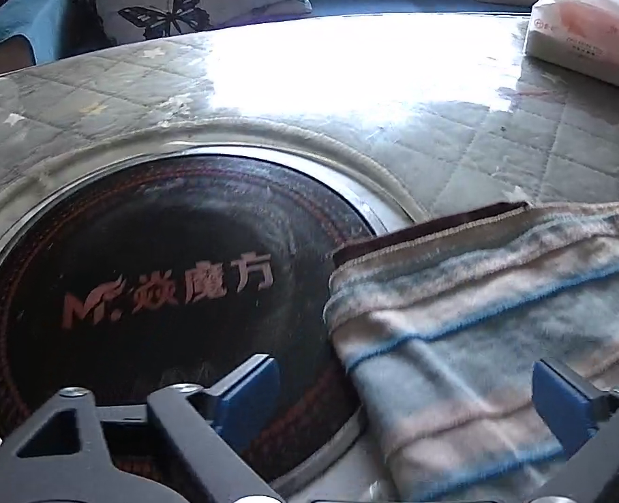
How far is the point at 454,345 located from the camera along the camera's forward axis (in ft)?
0.634

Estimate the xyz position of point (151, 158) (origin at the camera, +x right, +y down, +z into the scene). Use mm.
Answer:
(-110, -62, 332)

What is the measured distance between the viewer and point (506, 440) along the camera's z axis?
0.162 m

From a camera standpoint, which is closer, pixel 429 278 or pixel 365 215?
pixel 429 278

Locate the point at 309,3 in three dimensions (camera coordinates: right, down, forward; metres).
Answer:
(-0.024, -0.757, 1.433)

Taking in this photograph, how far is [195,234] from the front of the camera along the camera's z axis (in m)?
0.280

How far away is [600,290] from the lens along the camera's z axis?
203 millimetres

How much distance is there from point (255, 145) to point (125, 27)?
1.147 meters

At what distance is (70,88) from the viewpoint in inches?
16.33

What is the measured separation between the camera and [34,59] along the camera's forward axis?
1004 millimetres

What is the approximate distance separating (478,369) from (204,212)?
179mm

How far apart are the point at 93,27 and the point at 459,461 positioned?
1509 mm

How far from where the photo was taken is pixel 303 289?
0.250 meters

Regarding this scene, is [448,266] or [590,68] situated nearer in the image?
[448,266]

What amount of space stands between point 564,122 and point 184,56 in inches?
13.54

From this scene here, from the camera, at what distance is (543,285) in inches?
8.16
